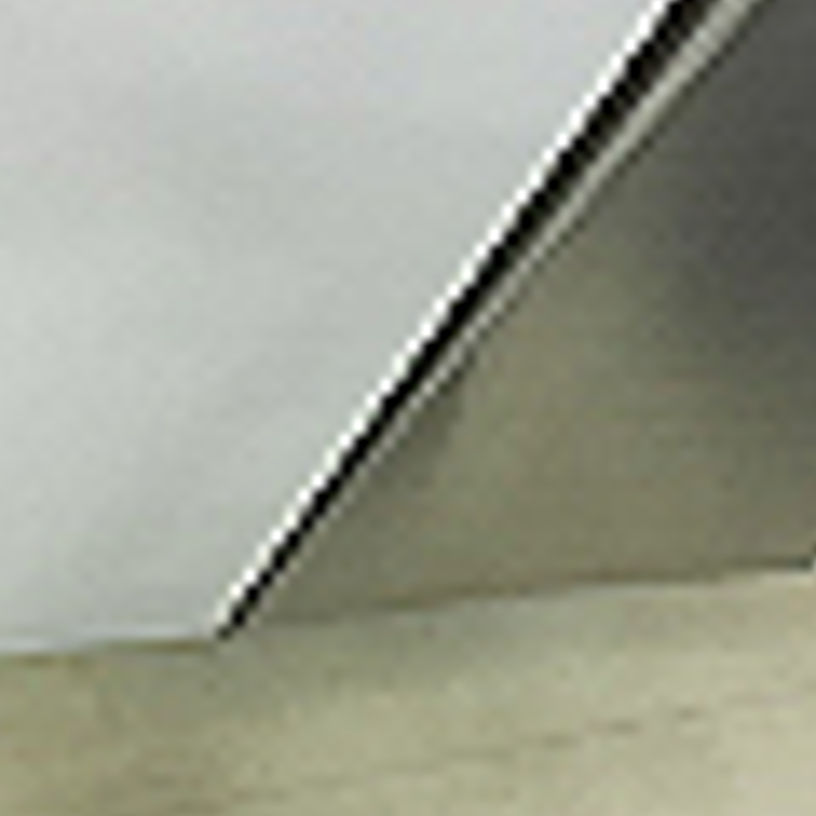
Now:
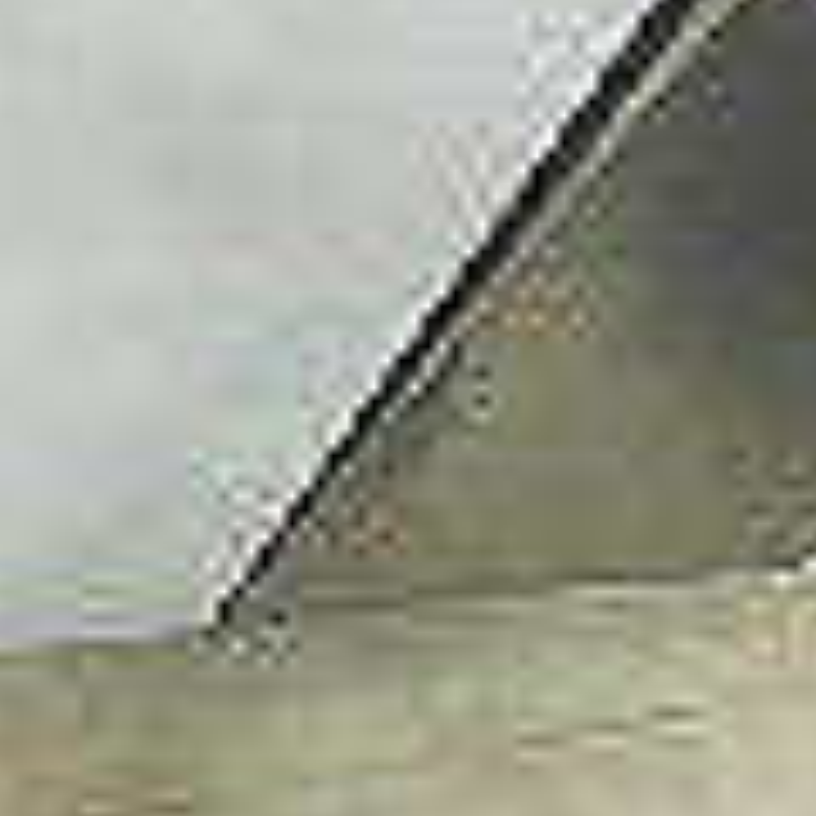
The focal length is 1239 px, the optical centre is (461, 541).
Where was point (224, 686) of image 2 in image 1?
[238, 687]
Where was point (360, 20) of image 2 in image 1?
[377, 28]
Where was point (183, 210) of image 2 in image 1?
[202, 216]
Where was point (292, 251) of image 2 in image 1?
[308, 256]
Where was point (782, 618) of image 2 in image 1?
[794, 618]
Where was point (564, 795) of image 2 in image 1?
[576, 796]
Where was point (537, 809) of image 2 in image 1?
[549, 809]
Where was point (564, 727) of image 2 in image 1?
[576, 728]
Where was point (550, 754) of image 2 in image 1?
[562, 755]
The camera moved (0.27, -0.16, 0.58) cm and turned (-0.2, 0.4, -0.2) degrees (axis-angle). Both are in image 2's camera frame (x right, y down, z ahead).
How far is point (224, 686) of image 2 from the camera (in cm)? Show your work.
Same point in image 1: (238, 687)
Lens distortion: small
With the camera's turn undone = (238, 687) rotated by (0.2, -0.4, 0.2) degrees = (229, 682)
Disparity in x = 229 - 224 = 5 px, too small to triangulate
Depth ≈ 95.4 cm
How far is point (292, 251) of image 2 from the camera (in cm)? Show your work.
Same point in image 1: (308, 256)
Lens distortion: small
With the camera's turn undone = (308, 256) rotated by (0.2, -0.4, 0.2) degrees = (300, 251)
Disparity in x = 300 - 292 = 8 px, too small to triangulate
Depth ≈ 52.3 cm
